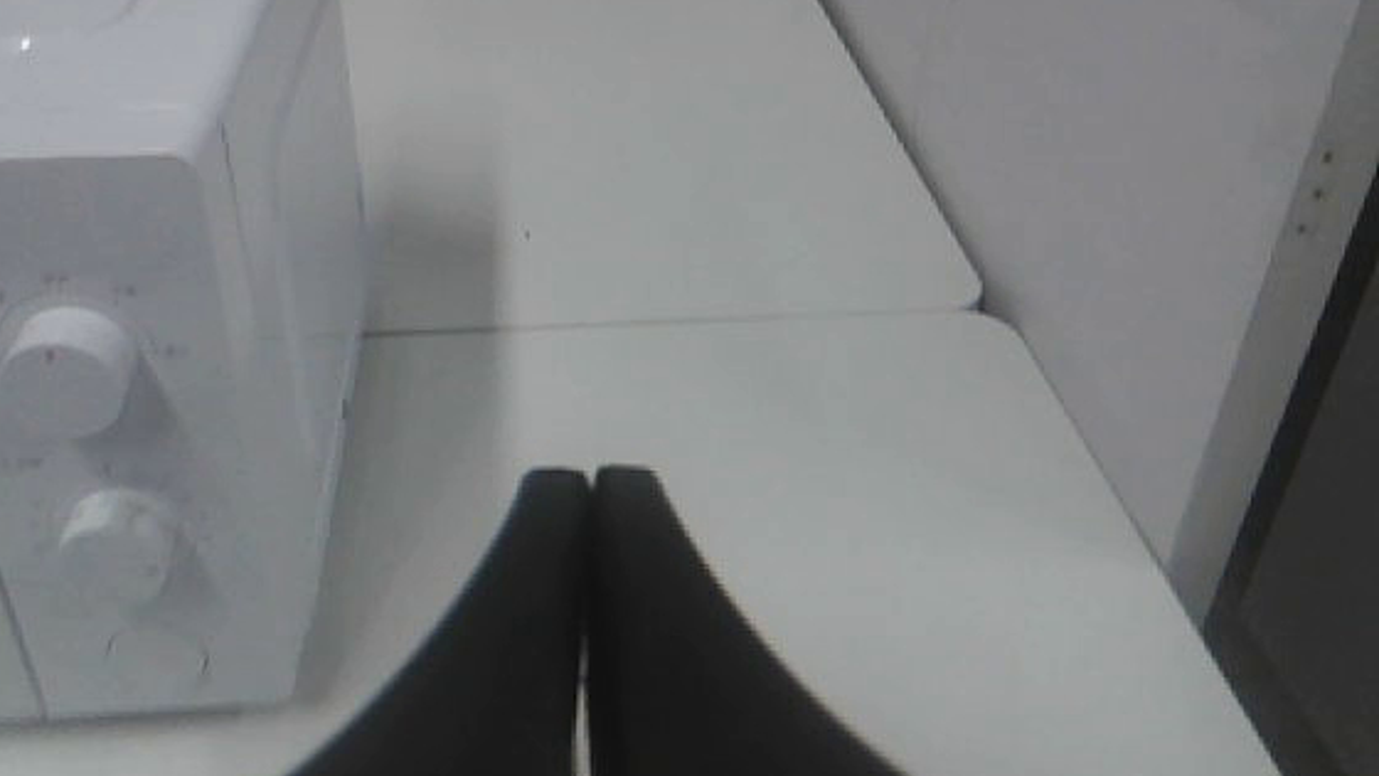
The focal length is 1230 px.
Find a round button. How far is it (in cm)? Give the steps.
Position in the image: (67, 365)
Opposite edges: (45, 433), (86, 309)
Span in the image = √((86 − 45)² + (433 − 309)²) = 131 px
Actual span ≈ 4.1 cm
Depth = focal length × actual span ÷ span in the image = 1230 × 4.1 ÷ 131 = 38.5 cm
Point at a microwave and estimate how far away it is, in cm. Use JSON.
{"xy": [84, 242], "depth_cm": 36.1}
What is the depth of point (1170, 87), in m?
0.529
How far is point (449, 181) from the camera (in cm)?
81.0
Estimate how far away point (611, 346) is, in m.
0.669
